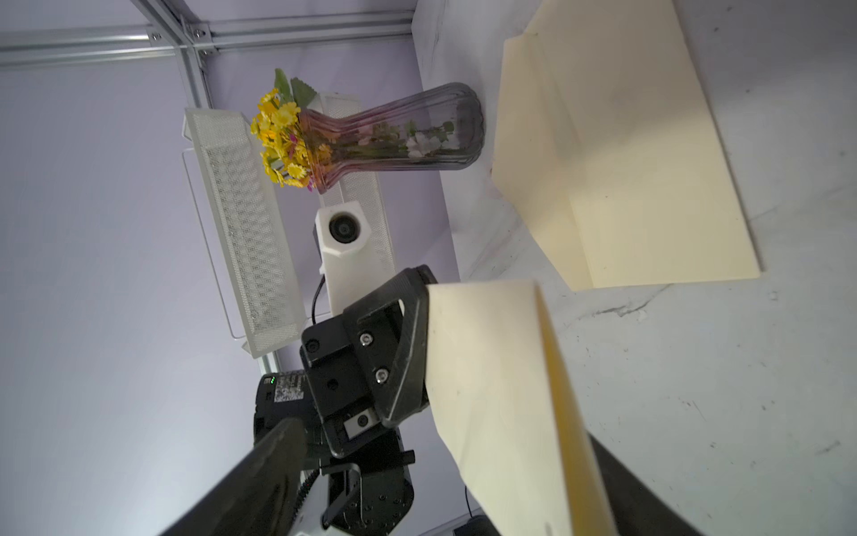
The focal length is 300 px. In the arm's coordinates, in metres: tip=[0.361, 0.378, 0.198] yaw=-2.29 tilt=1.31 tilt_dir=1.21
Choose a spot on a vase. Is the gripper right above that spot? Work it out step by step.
Vase: at (424, 131)
Spot straight below the gripper: (828, 302)
Gap right in the image ~ -0.328 m
Gap up in the image ~ -0.063 m, ignoring height (the point only appears above the landing spot because of the viewpoint)
Image right, in the arm's axes = (cos(yaw), sin(yaw)) = (cos(-2.29), sin(-2.29)) = (-0.659, -0.752)
Image up, in the arm's axes = (-sin(yaw), cos(yaw)) = (0.752, -0.659)
Move = gap right * image right + gap up * image up = -0.328 * (-0.659, -0.752) + (-0.063) * (0.752, -0.659) = (0.169, 0.288) m
Goal = tip + move = (0.361, 0.378) + (0.169, 0.288) = (0.530, 0.666) m
Distance to move = sqrt(0.169**2 + 0.288**2) = 0.334 m
Lined up (within 0.02 m)? 0.334 >= 0.02, so no
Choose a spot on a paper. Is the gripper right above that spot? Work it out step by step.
Paper: at (611, 170)
Spot straight below the gripper: (828, 302)
Gap right in the image ~ -0.122 m
Gap up in the image ~ -0.010 m, ignoring height (the point only appears above the landing spot because of the viewpoint)
Image right, in the arm's axes = (cos(yaw), sin(yaw)) = (cos(-2.29), sin(-2.29)) = (-0.659, -0.752)
Image up, in the arm's axes = (-sin(yaw), cos(yaw)) = (0.752, -0.659)
Move = gap right * image right + gap up * image up = -0.122 * (-0.659, -0.752) + (-0.010) * (0.752, -0.659) = (0.073, 0.098) m
Goal = tip + move = (0.361, 0.378) + (0.073, 0.098) = (0.434, 0.476) m
Distance to move = sqrt(0.073**2 + 0.098**2) = 0.122 m
Lined up (within 0.02 m)? 0.122 >= 0.02, so no
